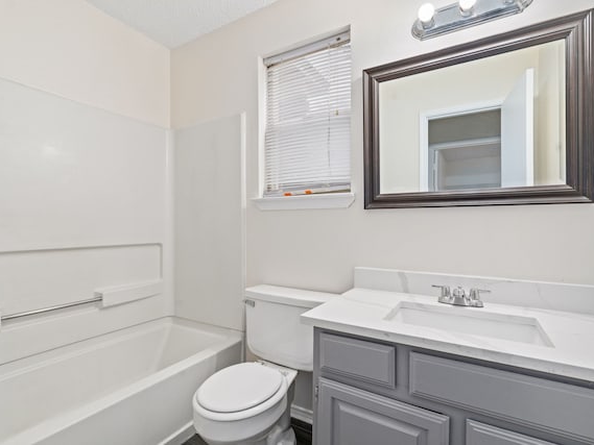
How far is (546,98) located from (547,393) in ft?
3.48

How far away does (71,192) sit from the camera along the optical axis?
1.81 meters

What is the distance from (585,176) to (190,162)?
84.9 inches

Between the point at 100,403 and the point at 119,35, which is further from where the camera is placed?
the point at 119,35

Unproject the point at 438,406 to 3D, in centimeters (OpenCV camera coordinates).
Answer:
(42, 55, 92)

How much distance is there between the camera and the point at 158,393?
58.8 inches

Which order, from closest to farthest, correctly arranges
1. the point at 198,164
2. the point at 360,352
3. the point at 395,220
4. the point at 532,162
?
the point at 360,352 < the point at 532,162 < the point at 395,220 < the point at 198,164

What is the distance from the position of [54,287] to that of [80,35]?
1.49 meters

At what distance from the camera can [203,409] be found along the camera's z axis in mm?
1234

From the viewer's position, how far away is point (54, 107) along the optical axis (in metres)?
1.73

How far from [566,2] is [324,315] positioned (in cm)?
149

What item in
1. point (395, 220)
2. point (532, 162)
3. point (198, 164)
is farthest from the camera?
point (198, 164)

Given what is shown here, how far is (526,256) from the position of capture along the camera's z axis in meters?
1.26

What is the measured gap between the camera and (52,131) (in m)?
1.73

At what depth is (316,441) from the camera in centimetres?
113

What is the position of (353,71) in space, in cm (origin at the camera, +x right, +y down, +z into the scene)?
(29, -79, 163)

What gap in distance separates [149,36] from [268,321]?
2.14 metres

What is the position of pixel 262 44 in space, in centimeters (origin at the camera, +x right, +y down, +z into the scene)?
(-21, -111, 195)

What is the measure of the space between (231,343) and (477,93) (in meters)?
1.83

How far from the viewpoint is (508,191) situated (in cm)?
126

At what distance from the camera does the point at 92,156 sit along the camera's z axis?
1.91 meters

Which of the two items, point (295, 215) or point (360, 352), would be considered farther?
point (295, 215)

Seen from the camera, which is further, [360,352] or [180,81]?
[180,81]
